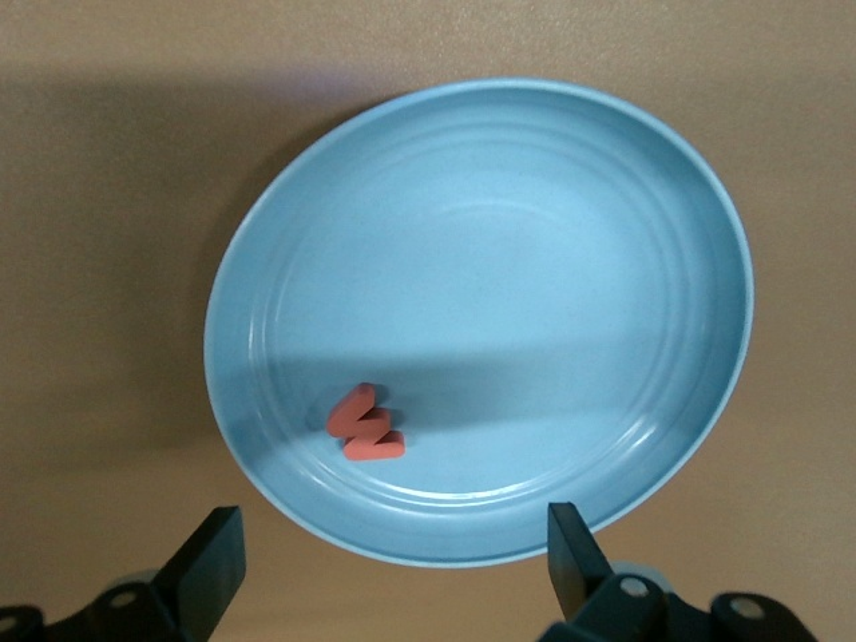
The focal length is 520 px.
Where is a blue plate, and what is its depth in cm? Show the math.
Pixel: (642, 268)
Endpoints: (219, 428), (737, 216)
Size in pixels = √((737 - 219)² + (428 - 216)²) = 560 px
True size ≈ 19.1 cm
Distance from the camera = focal length × true size / size in pixels = 520 × 19.1 / 560 = 17.7 cm
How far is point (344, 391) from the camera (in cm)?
20.5
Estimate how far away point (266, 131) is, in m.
0.17
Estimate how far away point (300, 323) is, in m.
0.19
